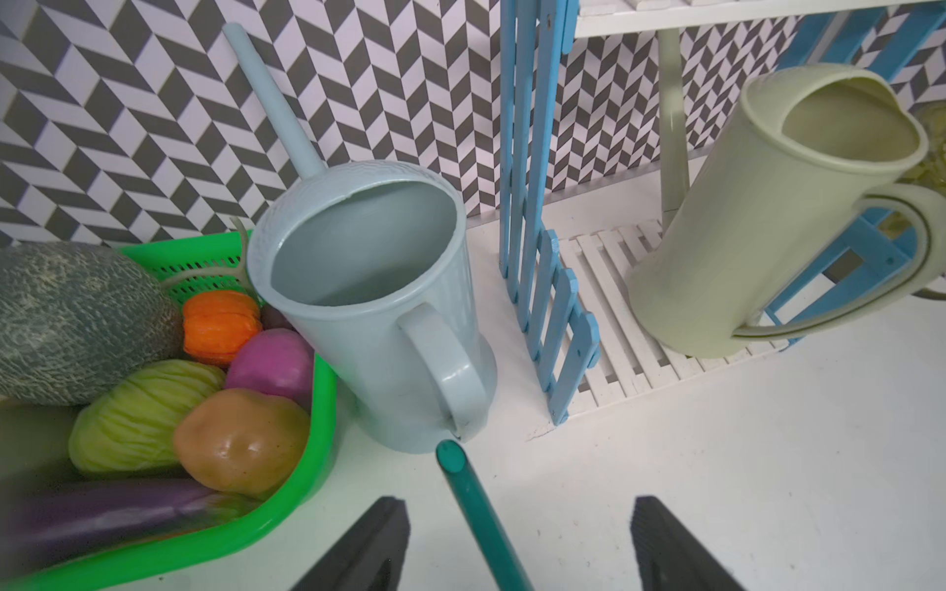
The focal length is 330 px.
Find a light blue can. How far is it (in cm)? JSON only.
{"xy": [368, 307], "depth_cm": 15.9}
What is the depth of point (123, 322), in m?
0.255
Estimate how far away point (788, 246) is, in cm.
24.9
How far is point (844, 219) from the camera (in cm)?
23.0
